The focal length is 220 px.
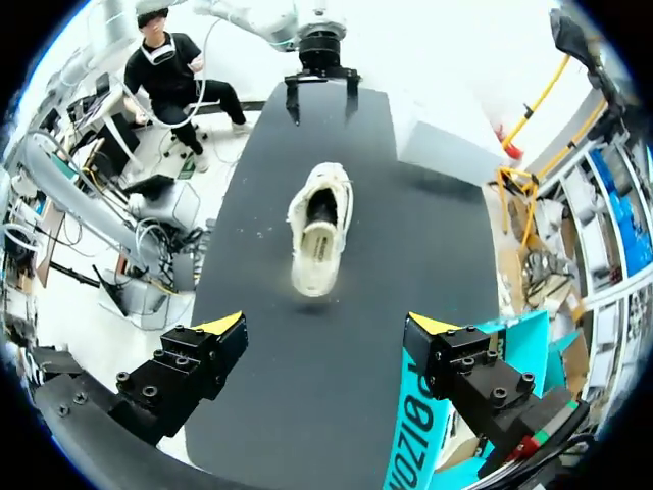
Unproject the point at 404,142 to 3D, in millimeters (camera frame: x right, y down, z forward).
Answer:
(192, -252, 475)

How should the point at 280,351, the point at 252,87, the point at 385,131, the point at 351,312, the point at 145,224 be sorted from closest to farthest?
the point at 280,351, the point at 351,312, the point at 385,131, the point at 145,224, the point at 252,87

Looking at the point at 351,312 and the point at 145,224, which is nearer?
the point at 351,312

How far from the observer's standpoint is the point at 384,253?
417mm

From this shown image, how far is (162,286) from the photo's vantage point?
2.730ft

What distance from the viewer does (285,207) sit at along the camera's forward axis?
43.1 cm

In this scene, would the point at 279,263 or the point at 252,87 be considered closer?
the point at 279,263

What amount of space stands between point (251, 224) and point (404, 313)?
0.346 m

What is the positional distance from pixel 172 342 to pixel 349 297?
0.338 metres

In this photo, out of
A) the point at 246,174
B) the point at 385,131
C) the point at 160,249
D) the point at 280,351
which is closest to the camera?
the point at 280,351

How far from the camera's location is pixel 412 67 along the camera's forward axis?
1.038 meters

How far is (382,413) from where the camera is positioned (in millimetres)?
299

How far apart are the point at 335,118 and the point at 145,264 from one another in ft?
3.327

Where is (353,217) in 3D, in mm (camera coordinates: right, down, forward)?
(52, -51, 438)

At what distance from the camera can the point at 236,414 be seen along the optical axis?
274 millimetres

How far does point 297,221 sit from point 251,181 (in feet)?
0.661

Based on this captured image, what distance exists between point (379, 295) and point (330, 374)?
17.0cm

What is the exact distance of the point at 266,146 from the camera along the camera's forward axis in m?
0.491

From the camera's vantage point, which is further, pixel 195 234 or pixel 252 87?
pixel 252 87

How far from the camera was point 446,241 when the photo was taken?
0.443m

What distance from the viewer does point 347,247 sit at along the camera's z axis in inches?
16.30

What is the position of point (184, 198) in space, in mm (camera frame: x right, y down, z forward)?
(-759, -235, 941)

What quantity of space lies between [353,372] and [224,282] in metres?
0.285
